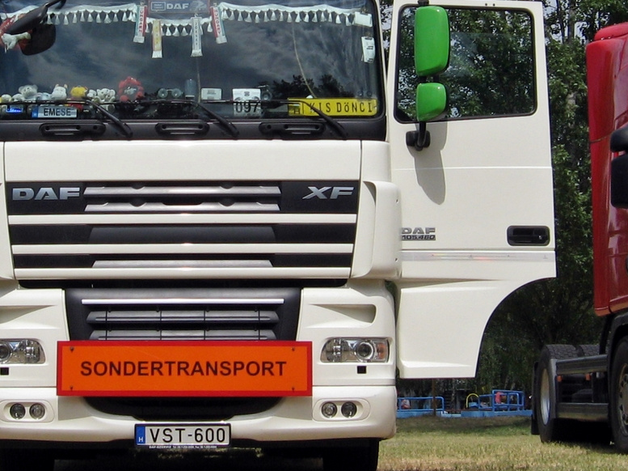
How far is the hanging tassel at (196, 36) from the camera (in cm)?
897.7
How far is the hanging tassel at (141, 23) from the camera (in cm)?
903.1
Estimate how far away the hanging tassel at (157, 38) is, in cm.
896.1
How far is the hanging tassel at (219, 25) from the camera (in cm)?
901.6
